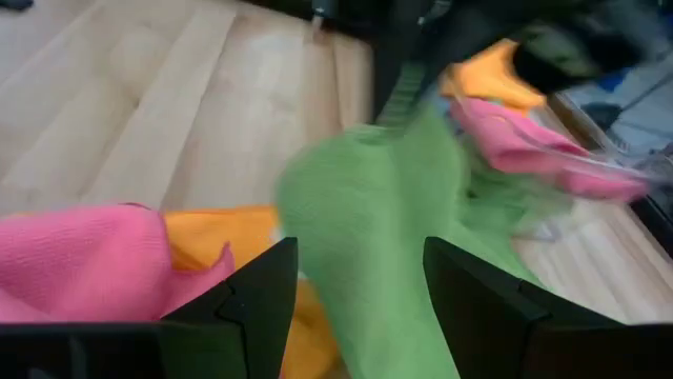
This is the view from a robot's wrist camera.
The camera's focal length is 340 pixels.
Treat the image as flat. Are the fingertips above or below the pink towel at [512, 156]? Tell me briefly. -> In the image, the fingertips are below the pink towel at [512, 156].
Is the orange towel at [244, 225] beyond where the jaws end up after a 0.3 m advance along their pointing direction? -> no
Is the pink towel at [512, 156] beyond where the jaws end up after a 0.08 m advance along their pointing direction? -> yes
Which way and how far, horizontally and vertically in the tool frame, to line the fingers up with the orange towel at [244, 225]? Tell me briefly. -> Shift 0.073 m left and 0.051 m down.
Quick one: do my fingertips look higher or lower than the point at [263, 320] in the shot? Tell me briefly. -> The fingertips are higher in the shot.
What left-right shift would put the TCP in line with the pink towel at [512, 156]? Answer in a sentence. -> I need to move sideways to line up with the pink towel at [512, 156], and the move is 0.130 m right.
